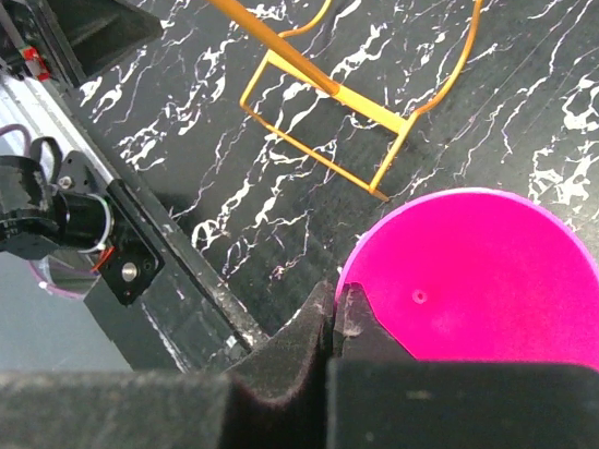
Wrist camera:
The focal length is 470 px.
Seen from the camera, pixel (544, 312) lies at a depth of one hundred forty-nine millimetres.
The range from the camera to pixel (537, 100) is three hundred fifty-two millimetres.
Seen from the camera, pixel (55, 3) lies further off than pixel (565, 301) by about one hundred fifty-six millimetres.
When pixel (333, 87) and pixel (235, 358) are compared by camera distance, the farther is pixel (235, 358).
